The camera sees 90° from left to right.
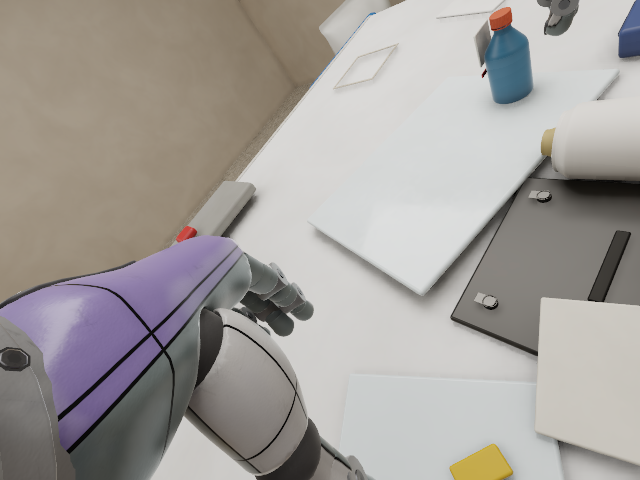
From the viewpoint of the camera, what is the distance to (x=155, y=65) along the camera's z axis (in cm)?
291.3

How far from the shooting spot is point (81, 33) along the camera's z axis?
254.4 cm

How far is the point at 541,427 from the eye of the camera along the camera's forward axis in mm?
314

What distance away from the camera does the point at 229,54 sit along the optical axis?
10.934ft

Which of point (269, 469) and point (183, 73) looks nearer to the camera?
point (269, 469)

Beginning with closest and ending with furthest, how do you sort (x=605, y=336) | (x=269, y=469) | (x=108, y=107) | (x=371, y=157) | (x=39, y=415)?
(x=39, y=415) < (x=269, y=469) < (x=605, y=336) < (x=371, y=157) < (x=108, y=107)

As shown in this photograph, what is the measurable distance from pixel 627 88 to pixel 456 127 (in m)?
0.25

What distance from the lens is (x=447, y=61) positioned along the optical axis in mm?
849

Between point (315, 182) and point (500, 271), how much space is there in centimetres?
52.8

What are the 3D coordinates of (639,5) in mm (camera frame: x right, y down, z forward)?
(520, -382, 525)

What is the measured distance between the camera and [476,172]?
541mm

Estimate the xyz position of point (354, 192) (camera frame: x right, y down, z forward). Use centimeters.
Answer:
(7.4, -10.1, 68.6)

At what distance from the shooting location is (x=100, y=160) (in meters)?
2.76

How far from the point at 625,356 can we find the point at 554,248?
14.9 centimetres

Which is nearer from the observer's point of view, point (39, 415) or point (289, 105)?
point (39, 415)

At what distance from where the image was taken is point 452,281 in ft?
1.56

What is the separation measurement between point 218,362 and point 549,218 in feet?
1.63

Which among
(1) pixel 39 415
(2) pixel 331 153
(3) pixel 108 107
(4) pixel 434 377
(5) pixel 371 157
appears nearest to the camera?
(1) pixel 39 415

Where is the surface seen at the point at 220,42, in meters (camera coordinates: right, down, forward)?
(-1.005, -1.995, 3.253)

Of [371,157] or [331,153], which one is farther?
[331,153]

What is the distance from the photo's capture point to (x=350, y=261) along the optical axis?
61.2cm

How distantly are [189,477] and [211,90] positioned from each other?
136.33 inches

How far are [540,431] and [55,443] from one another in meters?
0.40
